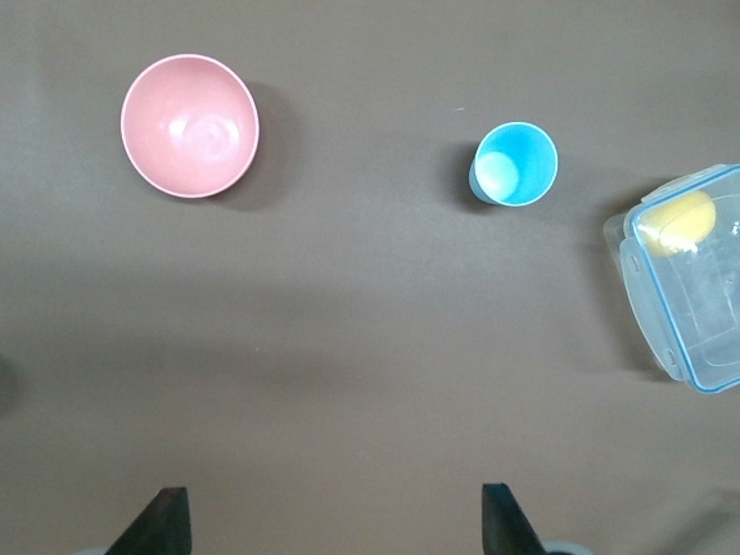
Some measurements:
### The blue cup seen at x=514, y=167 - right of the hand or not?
yes

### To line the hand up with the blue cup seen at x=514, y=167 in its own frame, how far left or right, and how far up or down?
right 166 millimeters, up 167 millimeters

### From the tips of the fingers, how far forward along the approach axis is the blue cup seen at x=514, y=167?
380 millimeters

